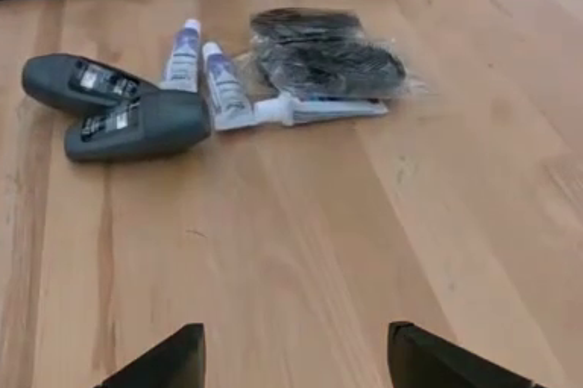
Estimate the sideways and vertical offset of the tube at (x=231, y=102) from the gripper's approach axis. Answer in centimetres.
Shift 2.5 cm left and 3.6 cm up.

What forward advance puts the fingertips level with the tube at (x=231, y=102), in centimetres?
Looks like 30.6 cm.

